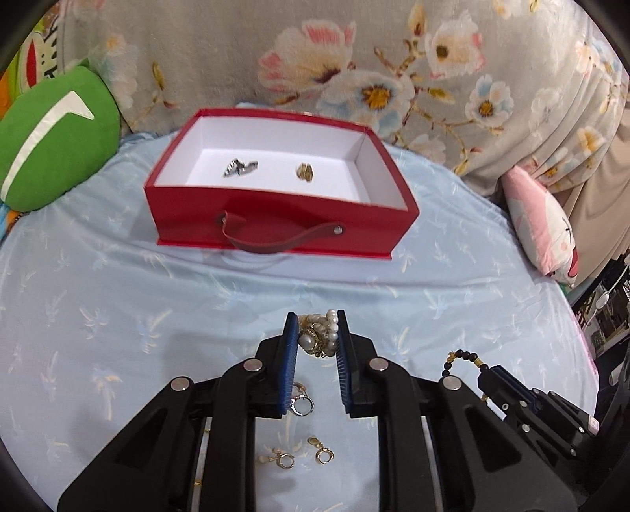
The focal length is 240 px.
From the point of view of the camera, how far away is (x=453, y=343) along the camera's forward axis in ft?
0.863

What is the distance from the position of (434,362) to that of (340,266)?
170 millimetres

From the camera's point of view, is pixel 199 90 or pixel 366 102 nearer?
pixel 199 90

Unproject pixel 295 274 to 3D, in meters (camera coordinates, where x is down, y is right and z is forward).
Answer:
(0.022, -0.022, 0.284)

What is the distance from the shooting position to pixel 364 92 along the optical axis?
42.9 cm

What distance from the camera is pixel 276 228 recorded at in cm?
27.2

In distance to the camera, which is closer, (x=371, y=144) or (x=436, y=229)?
(x=371, y=144)

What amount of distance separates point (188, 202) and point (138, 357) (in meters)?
0.166

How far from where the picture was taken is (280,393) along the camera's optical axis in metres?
0.064

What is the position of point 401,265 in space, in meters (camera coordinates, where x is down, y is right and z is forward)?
(0.014, 0.126, 0.339)

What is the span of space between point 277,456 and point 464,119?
730 millimetres

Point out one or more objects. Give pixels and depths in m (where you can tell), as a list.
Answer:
- pearl bracelet [321,333]
- green cushion [54,138]
- open red box [275,220]: 0.262 m
- floral blanket [354,59]: 0.361 m
- silver ring [301,405]

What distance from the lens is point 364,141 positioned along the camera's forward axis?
17.02 inches

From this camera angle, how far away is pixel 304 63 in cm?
36.4

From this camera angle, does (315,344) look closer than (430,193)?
Yes

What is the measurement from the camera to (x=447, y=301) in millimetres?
308

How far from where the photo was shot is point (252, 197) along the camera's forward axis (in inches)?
9.17

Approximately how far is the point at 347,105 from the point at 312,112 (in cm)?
8.1
